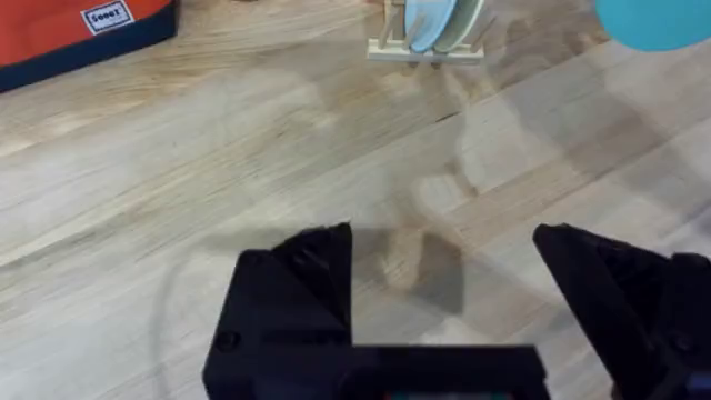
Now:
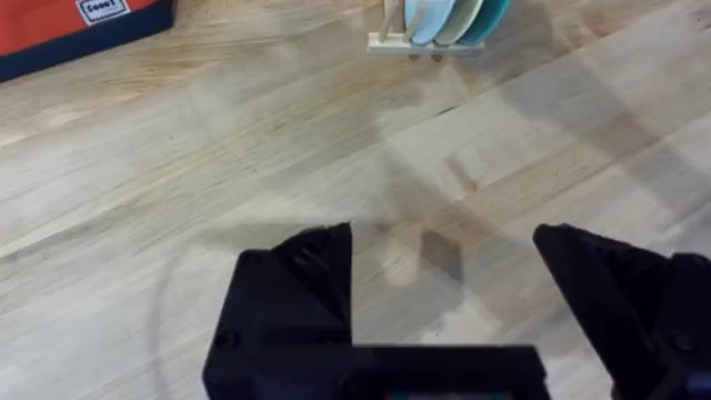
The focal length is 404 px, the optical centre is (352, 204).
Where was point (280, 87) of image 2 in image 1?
[282, 94]
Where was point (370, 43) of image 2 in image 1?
[370, 50]
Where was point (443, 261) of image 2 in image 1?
[444, 267]
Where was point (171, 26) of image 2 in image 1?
[174, 35]
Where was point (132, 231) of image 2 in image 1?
[135, 238]
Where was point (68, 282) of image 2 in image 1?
[71, 289]
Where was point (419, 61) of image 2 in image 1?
[418, 68]
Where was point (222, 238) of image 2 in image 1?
[224, 244]
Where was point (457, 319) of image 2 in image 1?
[458, 324]
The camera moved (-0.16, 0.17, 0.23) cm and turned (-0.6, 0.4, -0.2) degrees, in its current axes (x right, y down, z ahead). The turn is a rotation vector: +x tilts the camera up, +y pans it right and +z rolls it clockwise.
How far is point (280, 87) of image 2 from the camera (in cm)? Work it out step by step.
Same point in image 1: (282, 94)
Lens distortion: small
Without the rotation = (282, 94) rotated by (0.6, -0.4, 0.2) degrees = (279, 89)
Shift in y = 89 − 87 = 2 px, too small to triangulate
Estimated depth ≈ 41.0 cm
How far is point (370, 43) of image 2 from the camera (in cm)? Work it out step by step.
Same point in image 1: (370, 50)
Lens distortion: small
Without the rotation = (370, 50) rotated by (0.6, -0.4, 0.2) degrees = (368, 45)
Shift in x = 368 − 370 = -2 px, too small to triangulate
Estimated depth ≈ 41.7 cm
